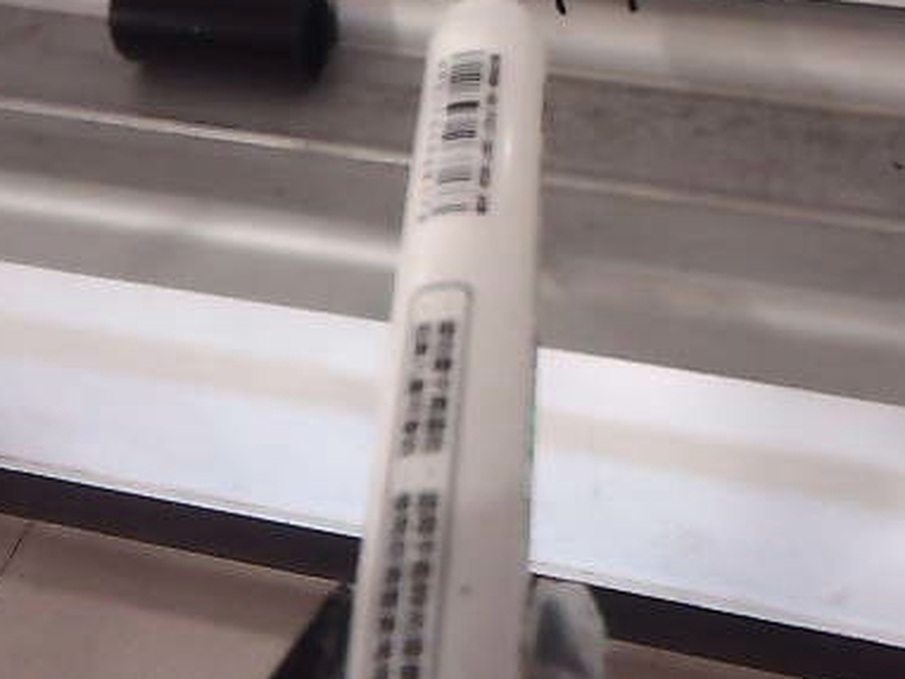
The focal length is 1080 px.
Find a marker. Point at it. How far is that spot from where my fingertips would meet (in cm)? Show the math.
Where the fingertips would meet: at (441, 650), depth ≈ 11.1 cm
Marker: at (440, 589), depth ≈ 8.8 cm
Forward = object depth - fingertip depth = 8.8 - 11.1 = -2.3 cm
Right of the fingertips ≈ 0.2 cm
Down from the fingertips ≈ -1.4 cm
Straight-line distance = √(forward² + right² + down²) = √((-2.3)² + 0.2² + (-1.4)²) = 2.7 cm
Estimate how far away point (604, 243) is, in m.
0.146
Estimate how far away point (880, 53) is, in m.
0.170
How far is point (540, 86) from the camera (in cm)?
12.7
